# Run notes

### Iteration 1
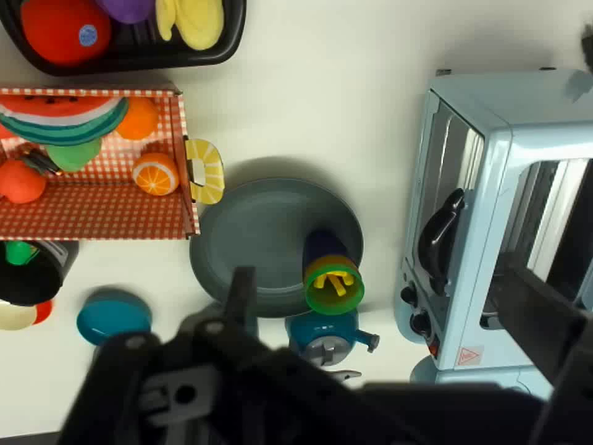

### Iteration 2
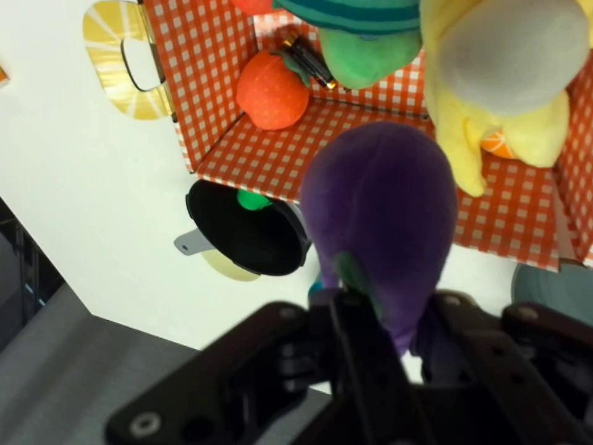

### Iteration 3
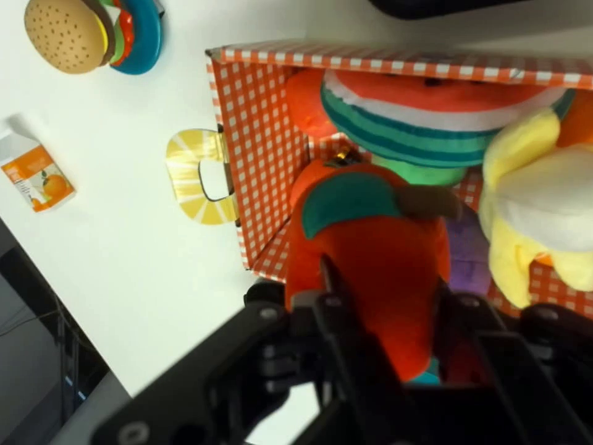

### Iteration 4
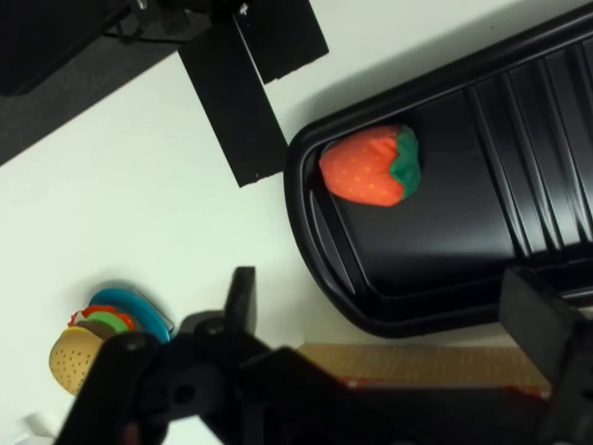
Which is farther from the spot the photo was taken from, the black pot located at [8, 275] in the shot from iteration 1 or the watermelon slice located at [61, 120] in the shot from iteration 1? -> the black pot
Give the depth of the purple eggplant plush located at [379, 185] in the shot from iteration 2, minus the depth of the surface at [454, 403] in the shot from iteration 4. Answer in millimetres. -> 50 mm
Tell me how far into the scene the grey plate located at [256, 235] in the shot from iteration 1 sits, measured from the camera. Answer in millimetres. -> 662 mm
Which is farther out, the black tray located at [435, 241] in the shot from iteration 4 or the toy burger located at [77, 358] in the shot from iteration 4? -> the toy burger
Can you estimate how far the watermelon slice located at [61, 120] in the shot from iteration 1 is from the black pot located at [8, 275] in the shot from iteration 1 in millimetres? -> 268 mm
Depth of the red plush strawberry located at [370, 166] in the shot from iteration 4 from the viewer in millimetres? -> 248 mm
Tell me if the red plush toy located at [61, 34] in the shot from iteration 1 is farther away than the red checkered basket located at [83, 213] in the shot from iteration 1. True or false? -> false
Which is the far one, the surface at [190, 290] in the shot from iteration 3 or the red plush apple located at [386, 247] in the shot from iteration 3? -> the surface at [190, 290] in the shot from iteration 3
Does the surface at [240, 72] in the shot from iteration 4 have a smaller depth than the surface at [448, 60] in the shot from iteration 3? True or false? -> false
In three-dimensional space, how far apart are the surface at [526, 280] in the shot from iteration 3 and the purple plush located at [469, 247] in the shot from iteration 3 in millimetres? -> 37 mm
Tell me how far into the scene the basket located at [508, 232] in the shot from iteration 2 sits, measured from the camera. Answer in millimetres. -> 270 mm
